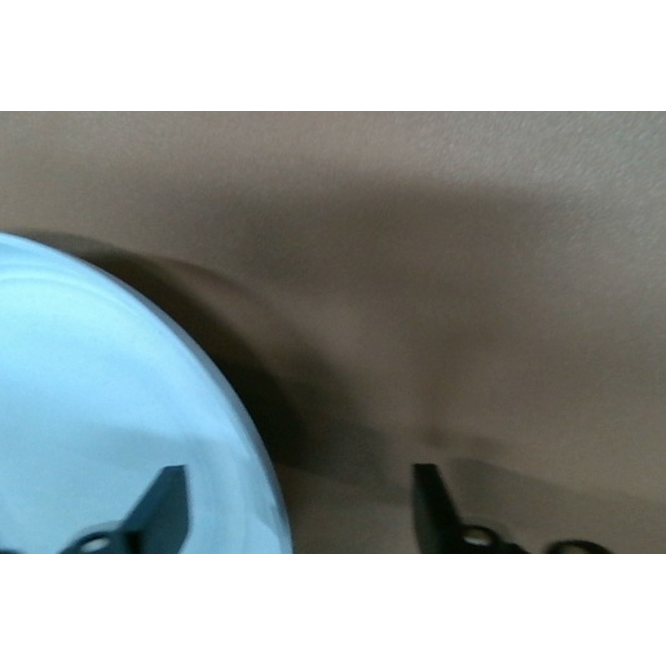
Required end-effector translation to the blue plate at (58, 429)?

left by 96 millimeters, up by 6 millimeters, forward by 32 millimeters

